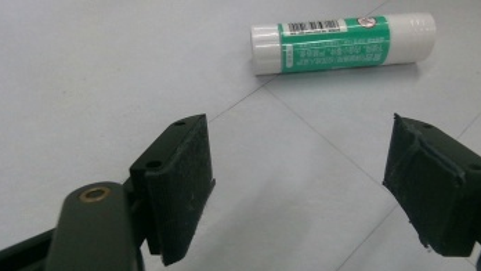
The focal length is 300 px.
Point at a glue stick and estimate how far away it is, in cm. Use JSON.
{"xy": [378, 40], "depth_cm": 15.3}
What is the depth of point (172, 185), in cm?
7.5
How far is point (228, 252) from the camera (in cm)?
12.3
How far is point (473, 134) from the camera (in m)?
0.152
